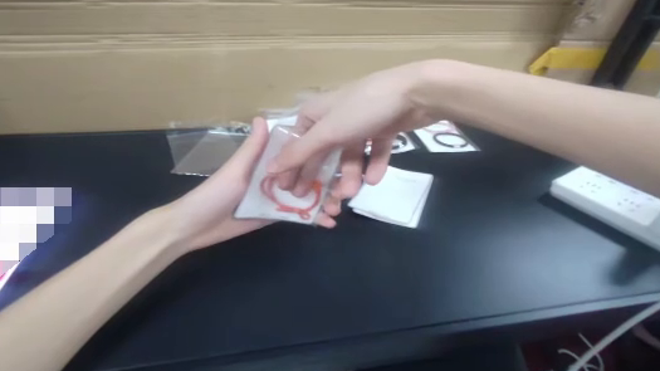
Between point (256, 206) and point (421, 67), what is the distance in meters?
0.202

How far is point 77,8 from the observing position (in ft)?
1.444

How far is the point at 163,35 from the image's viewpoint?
0.480 meters

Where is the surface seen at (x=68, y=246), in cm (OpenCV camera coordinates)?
(-24.4, 7.0, 39.9)

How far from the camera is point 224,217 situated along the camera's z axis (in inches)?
12.69

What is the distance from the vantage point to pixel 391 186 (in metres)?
0.453

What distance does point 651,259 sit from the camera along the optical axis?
0.394m

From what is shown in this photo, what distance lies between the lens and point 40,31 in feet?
1.498

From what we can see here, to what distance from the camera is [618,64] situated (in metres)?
0.540

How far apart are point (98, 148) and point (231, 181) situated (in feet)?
1.064

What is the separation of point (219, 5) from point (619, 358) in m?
1.290

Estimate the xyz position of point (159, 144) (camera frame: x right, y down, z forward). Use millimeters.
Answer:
(-227, -75, 524)

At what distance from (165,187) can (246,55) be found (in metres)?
0.256

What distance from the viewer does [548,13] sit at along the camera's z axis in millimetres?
501

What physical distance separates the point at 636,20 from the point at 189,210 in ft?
2.170

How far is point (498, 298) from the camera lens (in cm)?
36.0

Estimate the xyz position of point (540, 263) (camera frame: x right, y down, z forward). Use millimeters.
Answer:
(202, 96, 386)
